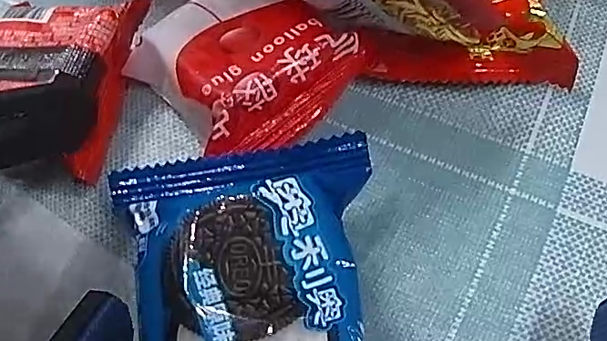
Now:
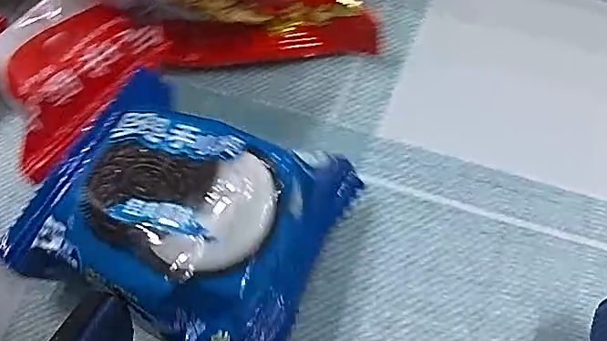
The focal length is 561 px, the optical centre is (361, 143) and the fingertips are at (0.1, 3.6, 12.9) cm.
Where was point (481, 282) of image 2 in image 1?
out of view
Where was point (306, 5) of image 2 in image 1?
[511, 31]
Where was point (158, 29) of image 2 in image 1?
[355, 36]
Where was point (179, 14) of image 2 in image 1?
[385, 23]
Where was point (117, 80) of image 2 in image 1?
[313, 88]
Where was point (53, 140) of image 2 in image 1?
[240, 148]
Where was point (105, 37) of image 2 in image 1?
[304, 40]
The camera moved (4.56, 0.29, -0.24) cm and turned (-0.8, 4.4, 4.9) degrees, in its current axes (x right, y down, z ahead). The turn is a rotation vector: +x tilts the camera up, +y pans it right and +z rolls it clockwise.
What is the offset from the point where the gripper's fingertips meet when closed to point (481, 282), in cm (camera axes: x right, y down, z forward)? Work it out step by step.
Same point in image 1: out of view, so can't triangulate
Depth by eye: about 13.6 cm
Right of the camera: about 3.0 cm
Down from the camera: about 3.5 cm
From the fingertips = (right, down, depth) - fingertips = (3.0, 3.5, 13.6) - (0.1, 3.6, 12.9) = (2.9, -0.1, 0.7) cm
Between the fingers? maybe
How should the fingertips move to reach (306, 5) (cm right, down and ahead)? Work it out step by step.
Same point in image 1: (511, 31)
Lens distortion: small
Without the rotation = (511, 31) rotated by (0.8, -4.4, -4.9) degrees = (456, 14)
Shift in x = 456 - 306 = 150 px
Pixels from centre = 456 - 361 = 95 px
Depth = (focal length * move right - pixels from centre * move ahead) / shift = (561 * 4.56 - 95 * (-0.24)) / 150 = (2558.16 - (-22.8)) / 150 = 2580.96 / 150 = 17.2 cm
Right of the camera = (x - centre x) * depth / focal length = (306 - 361) * 17.2 / 561 = -1.7 cm
Down from the camera = (y - centre y) * depth / focal length = (5 - 143) * 17.2 / 561 = -4.2 cm
From the fingertips = (right, down, depth) - fingertips = (-1.7, -4.2, 17.2) - (0.1, 3.6, 12.9) = (-1.8, -7.8, 4.3) cm
Between the fingers? no
